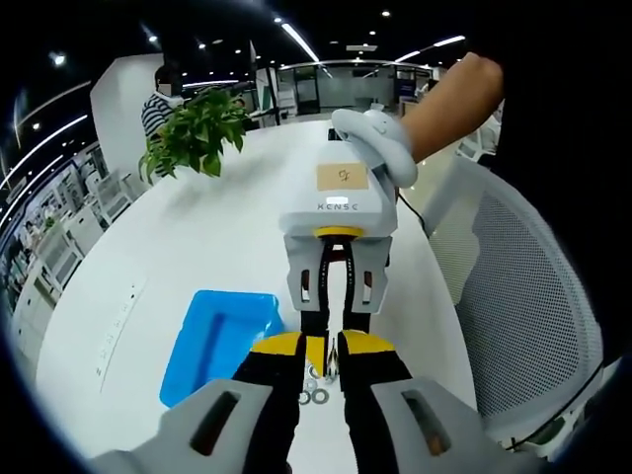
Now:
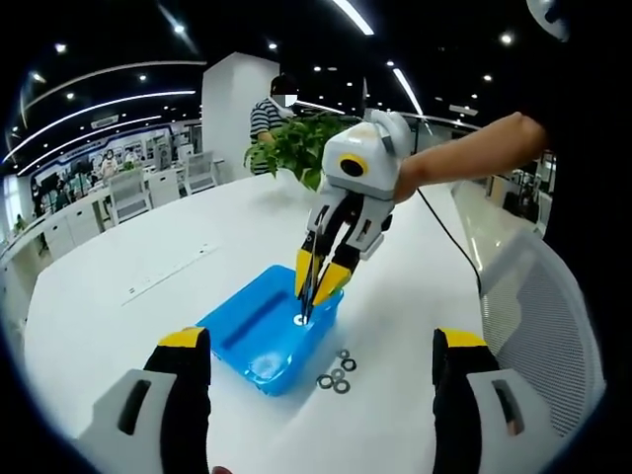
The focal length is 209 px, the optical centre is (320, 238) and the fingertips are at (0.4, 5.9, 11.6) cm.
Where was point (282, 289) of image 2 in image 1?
[217, 311]
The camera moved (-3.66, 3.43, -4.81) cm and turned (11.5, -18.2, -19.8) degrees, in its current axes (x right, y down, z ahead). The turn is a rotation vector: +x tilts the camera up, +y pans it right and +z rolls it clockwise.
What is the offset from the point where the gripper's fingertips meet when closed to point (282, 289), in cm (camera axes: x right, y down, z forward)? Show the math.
In image 1: (217, 311)
Lens distortion: noticeable, but triangulation still works here
With the camera's turn undone = (217, 311) rotated by (-11.5, 18.2, 19.8) degrees = (261, 322)
Parallax in y = 322 - 289 = 33 px
Pixels from centre = 322 - 238 = 84 px
Depth = (focal length * move down - pixels from centre * move ahead) / parallax = (209 * 3.43 - 84 * (-4.81)) / 33 = (716.87 - (-404.04)) / 33 = 1120.91 / 33 = 34.0 cm
Right of the camera ~ -6.3 cm
Down from the camera ~ 8.6 cm
Offset = (right, down, depth) - fingertips = (-6.3, 8.6, 34.0) - (0.4, 5.9, 11.6) = (-6.7, 2.7, 22.4) cm
Between the fingers? no
